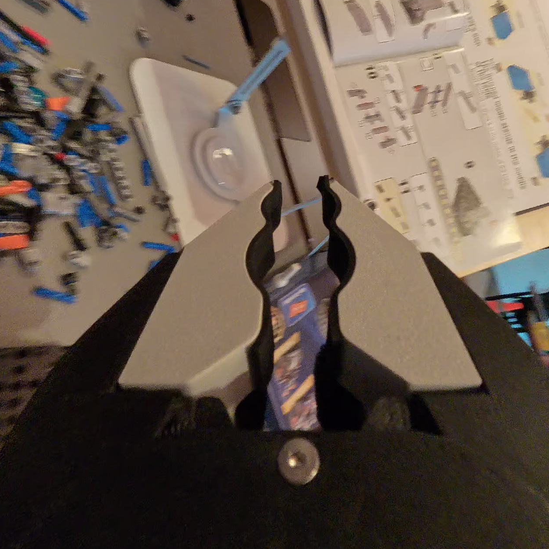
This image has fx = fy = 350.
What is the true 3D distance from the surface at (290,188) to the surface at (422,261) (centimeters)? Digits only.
42.7
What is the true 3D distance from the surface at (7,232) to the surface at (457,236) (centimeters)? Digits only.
32.0
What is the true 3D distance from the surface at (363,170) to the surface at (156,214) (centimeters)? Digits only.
18.8
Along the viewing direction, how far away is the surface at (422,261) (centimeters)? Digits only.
8.9
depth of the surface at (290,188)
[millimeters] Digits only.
497
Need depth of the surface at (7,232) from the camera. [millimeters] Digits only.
233
